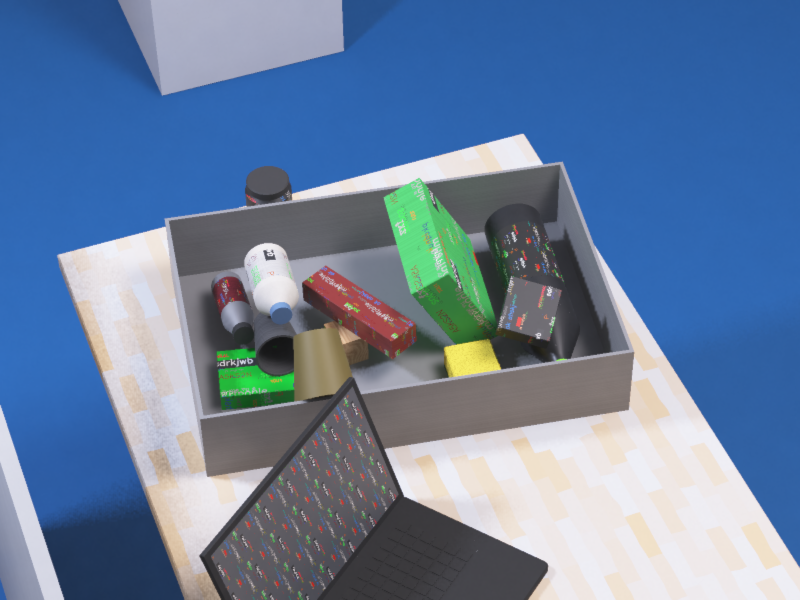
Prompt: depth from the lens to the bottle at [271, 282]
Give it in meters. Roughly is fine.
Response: 3.0 meters

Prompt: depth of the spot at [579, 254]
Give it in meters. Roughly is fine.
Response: 3.2 meters

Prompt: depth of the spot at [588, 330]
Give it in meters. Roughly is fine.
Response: 3.1 meters

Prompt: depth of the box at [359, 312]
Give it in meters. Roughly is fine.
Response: 3.1 meters

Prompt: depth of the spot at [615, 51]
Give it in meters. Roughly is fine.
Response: 4.6 meters

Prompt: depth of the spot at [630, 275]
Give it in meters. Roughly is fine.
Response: 4.1 meters

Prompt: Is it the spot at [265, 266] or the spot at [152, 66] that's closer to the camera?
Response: The spot at [265, 266]

